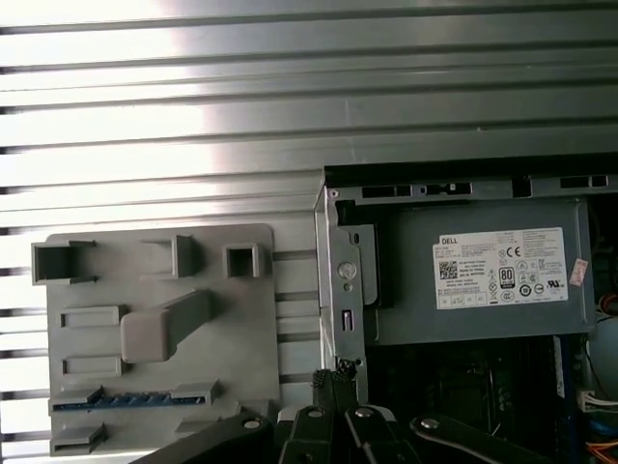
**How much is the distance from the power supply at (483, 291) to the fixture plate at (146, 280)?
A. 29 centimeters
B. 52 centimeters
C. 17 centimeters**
A

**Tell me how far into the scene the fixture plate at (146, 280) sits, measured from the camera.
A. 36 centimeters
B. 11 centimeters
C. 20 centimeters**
A

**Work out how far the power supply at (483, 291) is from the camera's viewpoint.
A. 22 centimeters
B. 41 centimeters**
A

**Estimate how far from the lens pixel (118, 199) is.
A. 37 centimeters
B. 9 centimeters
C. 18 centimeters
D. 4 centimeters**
A

